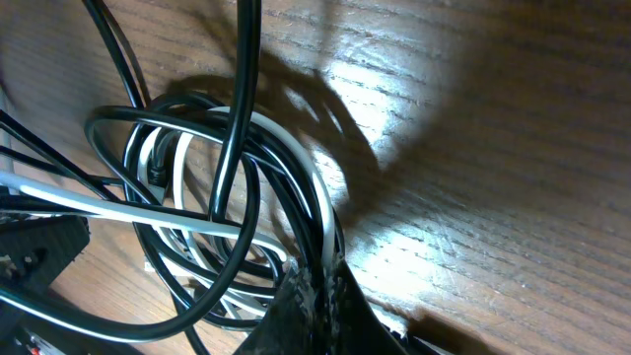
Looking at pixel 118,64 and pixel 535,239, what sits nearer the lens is pixel 535,239.
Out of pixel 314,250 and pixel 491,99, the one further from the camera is pixel 314,250.
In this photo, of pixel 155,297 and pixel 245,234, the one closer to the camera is pixel 245,234.
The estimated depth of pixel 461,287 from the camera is 10 centimetres.
